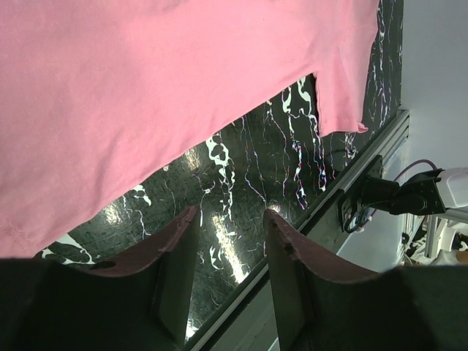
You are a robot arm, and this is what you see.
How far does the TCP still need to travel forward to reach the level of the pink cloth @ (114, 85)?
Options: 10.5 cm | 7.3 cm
10.5 cm
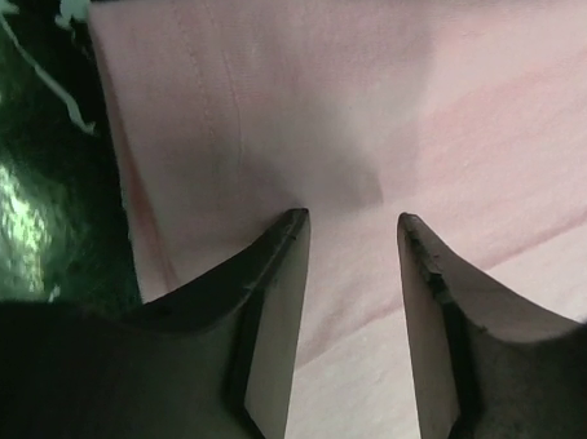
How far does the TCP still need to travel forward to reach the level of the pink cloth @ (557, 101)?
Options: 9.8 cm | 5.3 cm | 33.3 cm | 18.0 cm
5.3 cm
